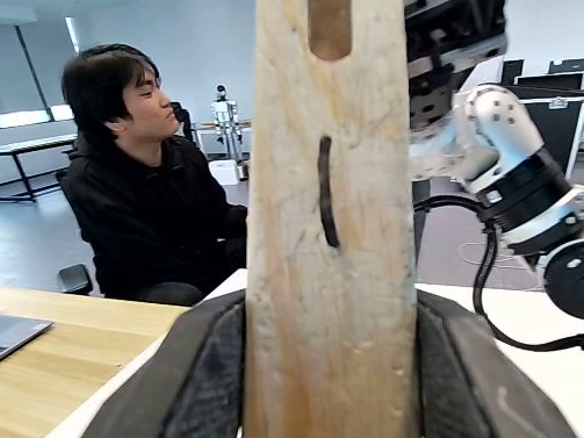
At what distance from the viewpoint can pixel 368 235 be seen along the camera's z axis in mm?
80

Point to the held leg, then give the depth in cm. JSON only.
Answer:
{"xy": [329, 131], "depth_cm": 8.5}

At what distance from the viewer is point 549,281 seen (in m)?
0.266

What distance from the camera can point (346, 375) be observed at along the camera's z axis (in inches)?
2.91

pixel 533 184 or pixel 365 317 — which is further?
pixel 533 184

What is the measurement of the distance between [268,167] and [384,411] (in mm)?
62

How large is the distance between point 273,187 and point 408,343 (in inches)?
1.85

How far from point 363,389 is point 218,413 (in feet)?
0.102

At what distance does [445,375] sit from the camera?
0.061m

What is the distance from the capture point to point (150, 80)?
0.988 meters

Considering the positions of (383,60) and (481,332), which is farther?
(383,60)

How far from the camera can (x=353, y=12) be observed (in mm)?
91

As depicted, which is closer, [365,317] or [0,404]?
[365,317]

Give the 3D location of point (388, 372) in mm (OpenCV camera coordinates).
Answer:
(21, 34, 73)

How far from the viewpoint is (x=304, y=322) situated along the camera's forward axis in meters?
0.077

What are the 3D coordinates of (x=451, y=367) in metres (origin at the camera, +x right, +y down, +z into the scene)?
(0.029, 0.027, 0.060)

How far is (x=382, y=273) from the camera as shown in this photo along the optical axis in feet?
0.256
